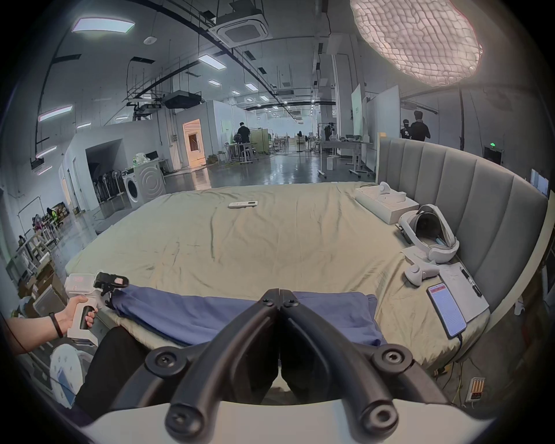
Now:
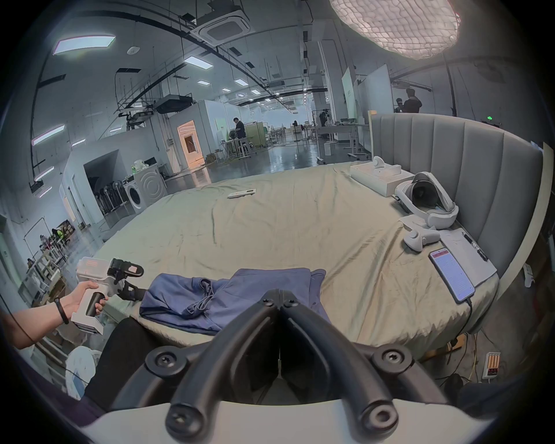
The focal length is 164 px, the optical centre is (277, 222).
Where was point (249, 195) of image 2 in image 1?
[251, 207]
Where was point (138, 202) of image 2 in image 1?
[135, 196]
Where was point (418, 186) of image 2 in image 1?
[422, 217]
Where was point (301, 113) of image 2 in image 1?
[306, 124]
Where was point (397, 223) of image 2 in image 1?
[399, 254]
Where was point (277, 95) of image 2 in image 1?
[285, 104]
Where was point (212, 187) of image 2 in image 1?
[212, 192]
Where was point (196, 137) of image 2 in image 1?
[200, 136]
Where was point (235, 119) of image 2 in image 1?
[241, 123]
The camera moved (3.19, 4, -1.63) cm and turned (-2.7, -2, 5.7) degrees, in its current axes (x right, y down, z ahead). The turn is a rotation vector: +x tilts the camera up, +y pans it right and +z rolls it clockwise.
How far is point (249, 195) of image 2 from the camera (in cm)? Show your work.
Same point in image 1: (251, 207)
Lens distortion: small
Corrected for the turn = (251, 207) rotated by (2.7, 2, -5.7) degrees = (255, 202)
Shift in y = 202 − 195 = 7 px, too small to triangulate
Depth ≈ 85.1 cm
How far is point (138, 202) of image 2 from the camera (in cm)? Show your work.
Same point in image 1: (135, 196)
Lens distortion: too large to triangulate
Depth ≈ 226.6 cm
